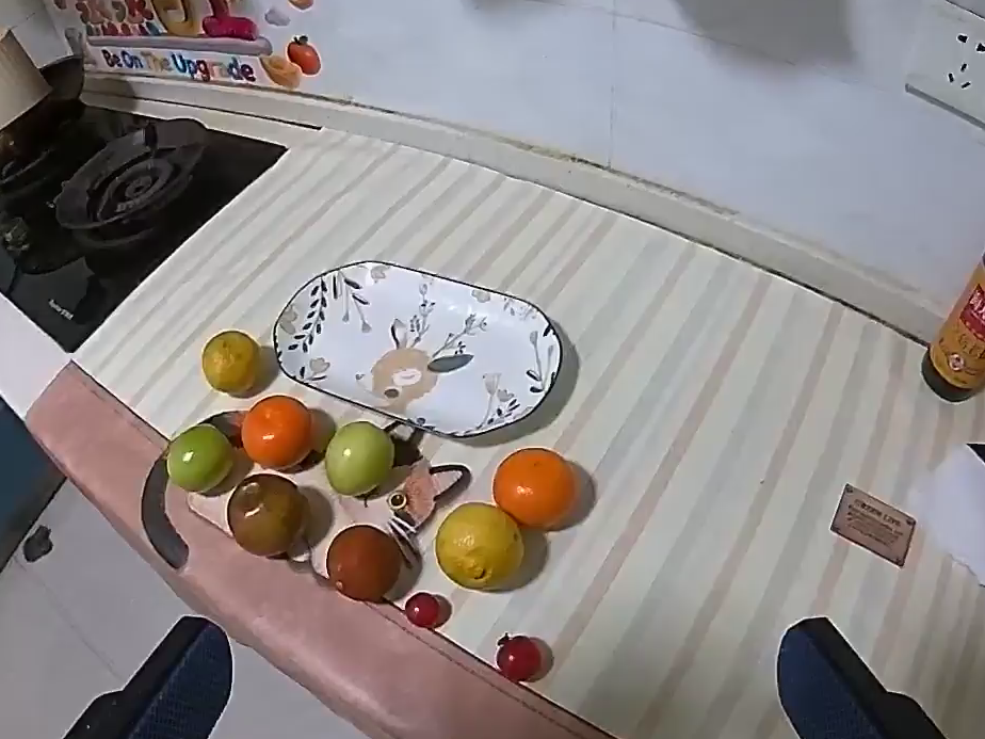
(1) Is the brown fruit @ column 362, row 564 more than 2.3 centimeters in width?
[A] No
[B] Yes
Solution: B
